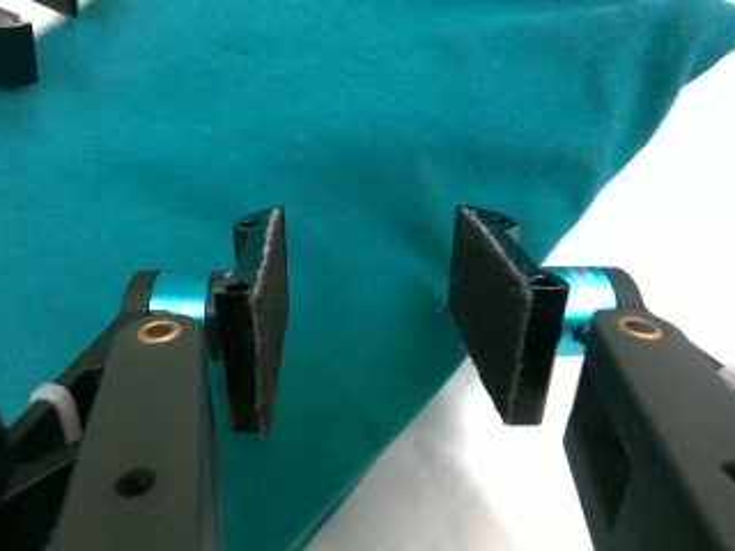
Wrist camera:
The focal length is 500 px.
Of the pair the point at <621, 106> and the point at <354, 506>, the one farther out is the point at <621, 106>.
From where the picture was taken, the point at <302, 455> is about 4.9 inches away.
The point at <414, 214> lies at roughly 5.6 inches from the camera.
The point at <414, 214> and the point at <14, 338> sit about 4.7 inches from each other.
distance from the point at <621, 106> to the point at <302, 455> is roughly 5.7 inches
A straight line from the point at <405, 67> to the point at <200, 92> would be 2.8 inches long.
The point at <200, 92> sits deeper in the scene than the point at <14, 338>, by 1.3 inches.
